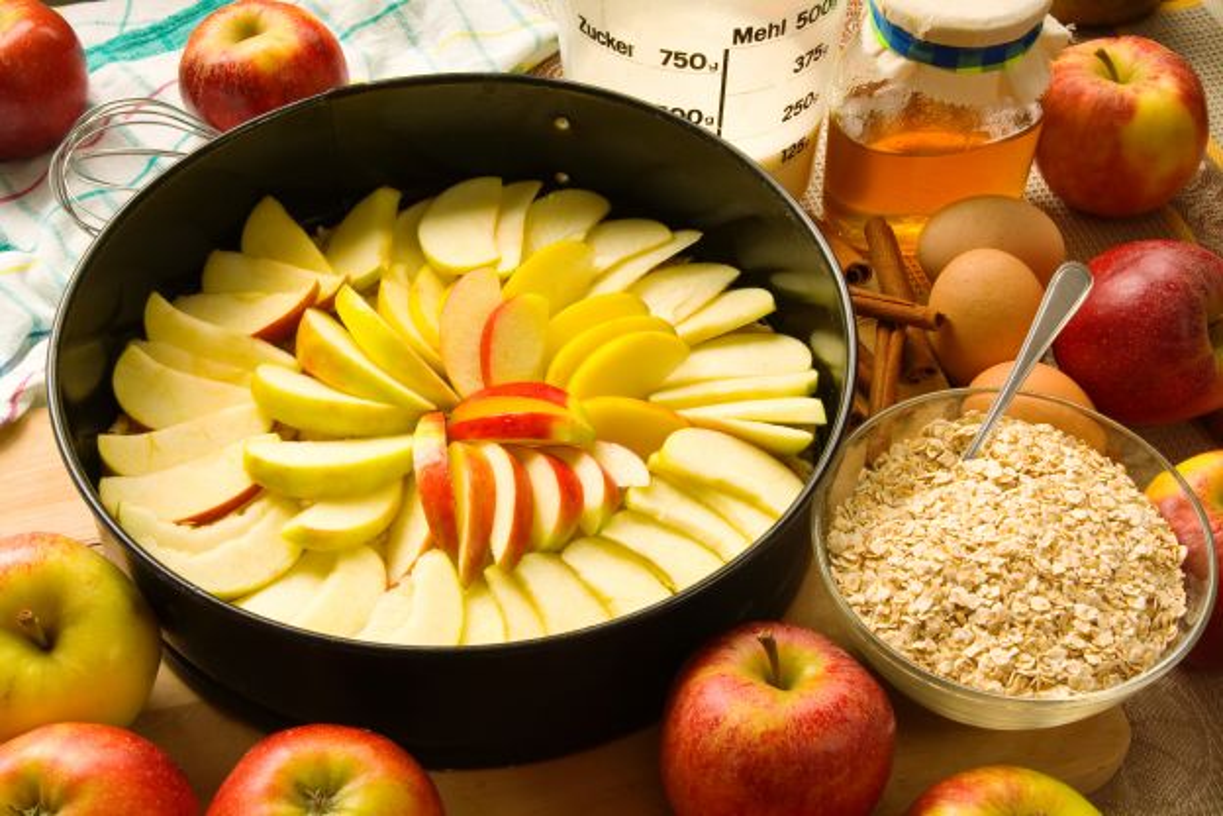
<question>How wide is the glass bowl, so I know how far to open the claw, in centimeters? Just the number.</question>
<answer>12.9</answer>
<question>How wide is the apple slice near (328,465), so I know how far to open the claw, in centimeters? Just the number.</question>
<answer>1.8</answer>
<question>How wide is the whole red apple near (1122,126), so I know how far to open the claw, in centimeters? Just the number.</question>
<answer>7.0</answer>
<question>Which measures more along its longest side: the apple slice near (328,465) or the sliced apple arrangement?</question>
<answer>sliced apple arrangement</answer>
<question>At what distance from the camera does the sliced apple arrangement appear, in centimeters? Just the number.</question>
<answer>76.6</answer>
